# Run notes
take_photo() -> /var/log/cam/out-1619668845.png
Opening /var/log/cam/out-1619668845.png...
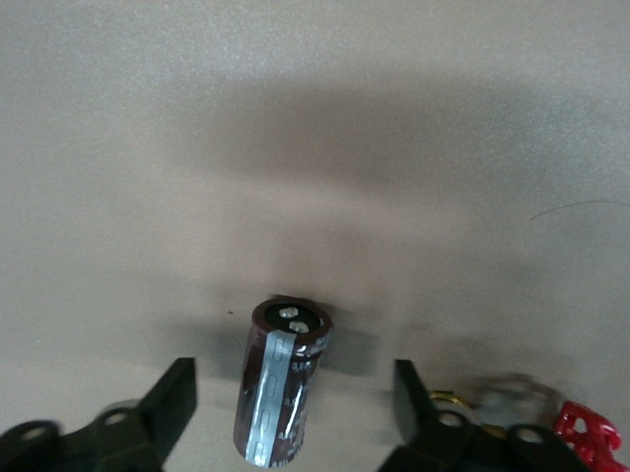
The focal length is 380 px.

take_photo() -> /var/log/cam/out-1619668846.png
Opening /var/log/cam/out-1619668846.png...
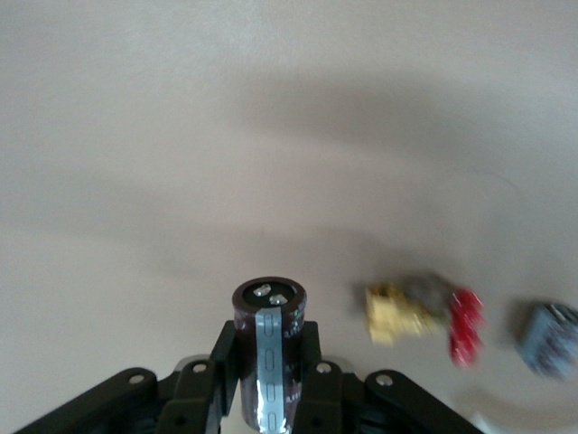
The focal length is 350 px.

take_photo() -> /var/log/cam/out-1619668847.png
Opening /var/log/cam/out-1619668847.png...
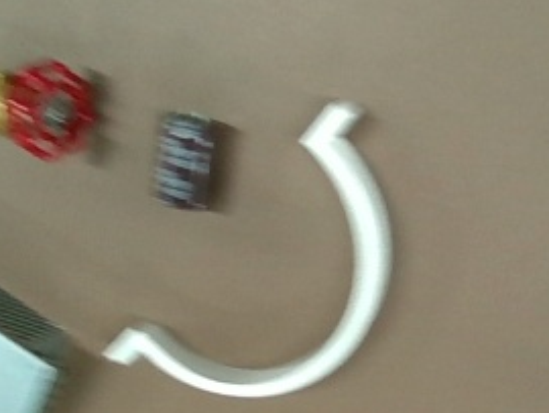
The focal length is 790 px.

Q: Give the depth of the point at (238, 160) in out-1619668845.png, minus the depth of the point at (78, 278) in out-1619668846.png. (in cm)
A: -13.5
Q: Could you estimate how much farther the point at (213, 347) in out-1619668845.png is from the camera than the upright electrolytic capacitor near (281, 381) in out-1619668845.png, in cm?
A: 3.0
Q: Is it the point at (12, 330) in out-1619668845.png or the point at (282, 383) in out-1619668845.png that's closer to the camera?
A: point at (282, 383) in out-1619668845.png
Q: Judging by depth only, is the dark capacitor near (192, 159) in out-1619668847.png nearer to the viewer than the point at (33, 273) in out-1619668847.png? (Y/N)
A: Y
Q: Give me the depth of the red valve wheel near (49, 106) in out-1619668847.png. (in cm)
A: 42.8
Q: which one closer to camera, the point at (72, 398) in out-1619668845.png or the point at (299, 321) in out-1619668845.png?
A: point at (299, 321) in out-1619668845.png
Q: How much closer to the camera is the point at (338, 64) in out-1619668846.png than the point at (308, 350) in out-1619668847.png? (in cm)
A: 23.6
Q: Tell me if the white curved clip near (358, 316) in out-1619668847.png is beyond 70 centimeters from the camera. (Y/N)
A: N
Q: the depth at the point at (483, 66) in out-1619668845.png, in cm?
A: 12.4
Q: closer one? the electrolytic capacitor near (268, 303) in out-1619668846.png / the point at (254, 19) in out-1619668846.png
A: electrolytic capacitor near (268, 303) in out-1619668846.png
